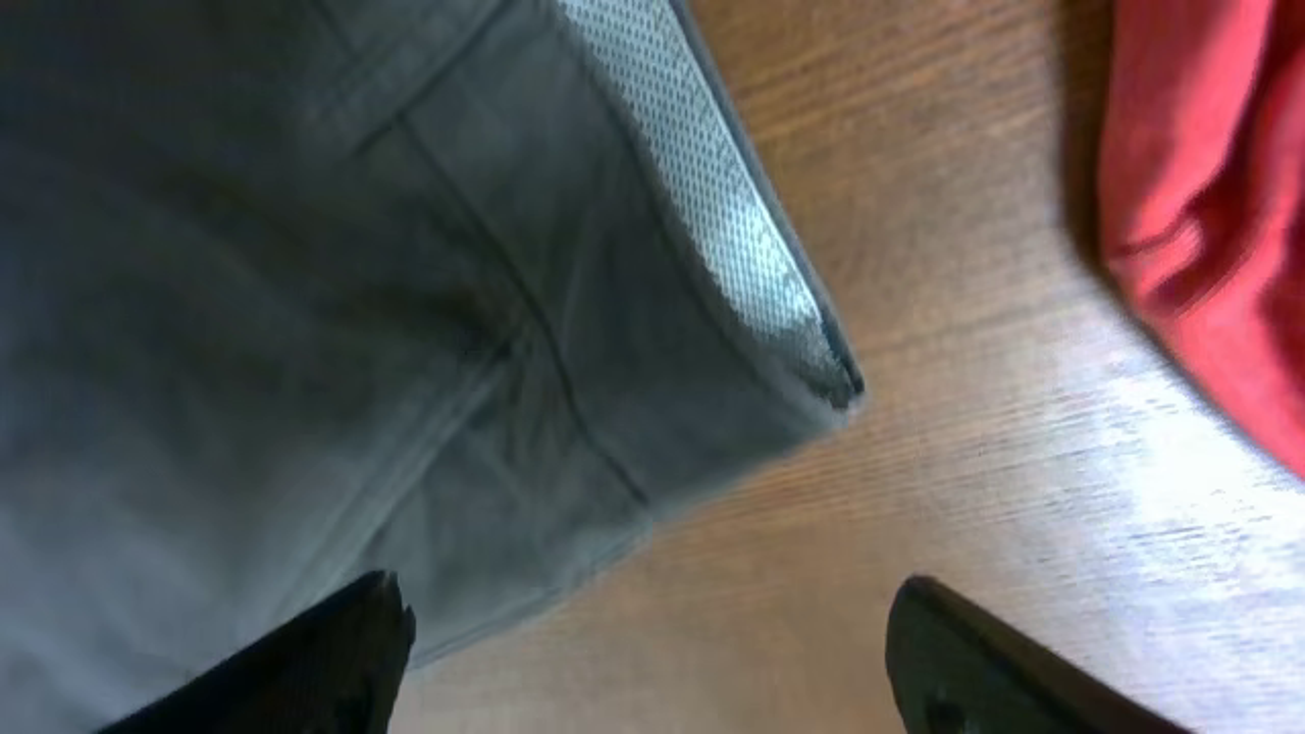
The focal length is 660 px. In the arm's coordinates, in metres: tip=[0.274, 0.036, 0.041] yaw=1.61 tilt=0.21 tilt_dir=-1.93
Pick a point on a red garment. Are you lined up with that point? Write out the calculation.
Red garment: pixel (1204, 143)
Where the gripper would land: (689, 456)
Error right in the image ~ 0.075 m
Error up in the image ~ 0.063 m
Image right, in the arm's axes = (cos(yaw), sin(yaw)) = (cos(1.61), sin(1.61)) = (-0.039, 0.999)
Image up, in the arm's axes = (-sin(yaw), cos(yaw)) = (-0.999, -0.039)
Move = error right * image right + error up * image up = 0.075 * (-0.039, 0.999) + 0.063 * (-0.999, -0.039) = (-0.066, 0.072) m
New position = tip + move = (0.274, 0.036) + (-0.066, 0.072) = (0.208, 0.108) m
Length of the move = sqrt((-0.066)**2 + 0.072**2) = 0.098 m
Lined up (within 0.02 m)? 0.098 >= 0.02, so no
